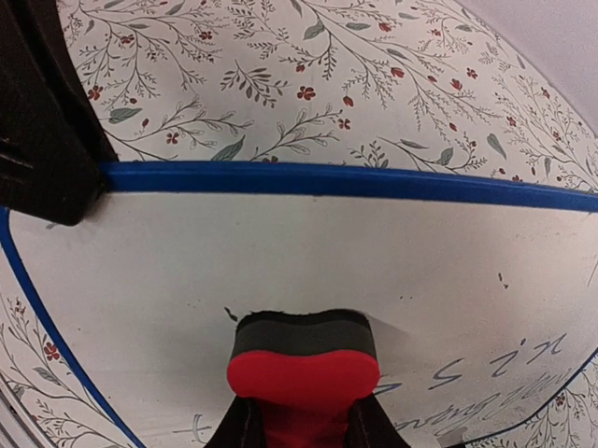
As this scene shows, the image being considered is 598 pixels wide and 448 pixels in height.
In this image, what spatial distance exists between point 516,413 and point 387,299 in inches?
7.97

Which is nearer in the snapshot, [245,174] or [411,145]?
[245,174]

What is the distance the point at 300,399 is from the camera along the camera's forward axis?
7.2cm

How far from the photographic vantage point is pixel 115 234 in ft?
0.218

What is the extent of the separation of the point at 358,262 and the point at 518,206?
0.046 m

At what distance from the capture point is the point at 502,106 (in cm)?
30.7

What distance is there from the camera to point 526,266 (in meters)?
0.083

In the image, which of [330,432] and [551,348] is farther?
[551,348]

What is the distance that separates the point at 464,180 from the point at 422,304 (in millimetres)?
39

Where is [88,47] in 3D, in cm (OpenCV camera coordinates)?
(-23.7, -19.6, 26.3)

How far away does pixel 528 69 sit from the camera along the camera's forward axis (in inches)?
13.47

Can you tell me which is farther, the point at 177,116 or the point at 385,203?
the point at 177,116

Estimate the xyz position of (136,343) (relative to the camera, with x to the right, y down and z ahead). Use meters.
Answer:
(-0.052, 0.039, 0.088)

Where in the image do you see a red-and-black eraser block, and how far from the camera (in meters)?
(305, 359), 0.069 meters

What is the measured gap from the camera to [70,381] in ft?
0.595

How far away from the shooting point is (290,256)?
2.88 inches

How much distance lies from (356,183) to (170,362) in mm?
83

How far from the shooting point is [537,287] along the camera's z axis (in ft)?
0.295
